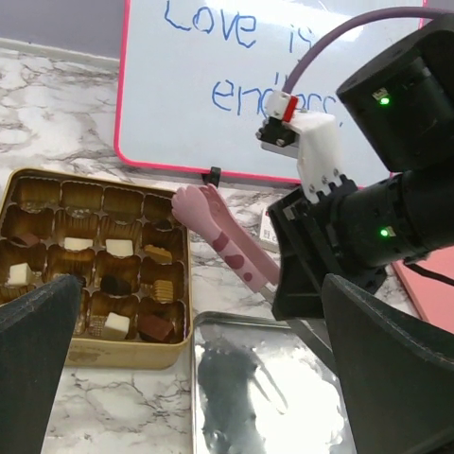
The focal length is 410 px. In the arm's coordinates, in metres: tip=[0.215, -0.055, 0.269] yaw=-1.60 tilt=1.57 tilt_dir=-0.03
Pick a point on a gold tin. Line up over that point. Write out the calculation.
Gold tin: pixel (58, 205)
Where the gripper would land: (113, 446)
Error right in the picture ≈ -0.090 m
Error up in the picture ≈ 0.194 m
Picture right, in the arm's axes = (cos(yaw), sin(yaw)) = (cos(-1.60), sin(-1.60)) = (-0.029, -1.000)
Picture up, in the arm's axes = (-sin(yaw), cos(yaw)) = (1.000, -0.029)
Move = error right · picture right + error up · picture up = -0.090 · (-0.029, -1.000) + 0.194 · (1.000, -0.029) = (0.197, 0.084) m
Target = tip + move = (0.215, -0.055) + (0.197, 0.084) = (0.412, 0.029) m
Distance to move = √(0.197² + 0.084²) = 0.214 m
Lined up before the move (within 0.02 m)? 0.214 ≥ 0.02, so no
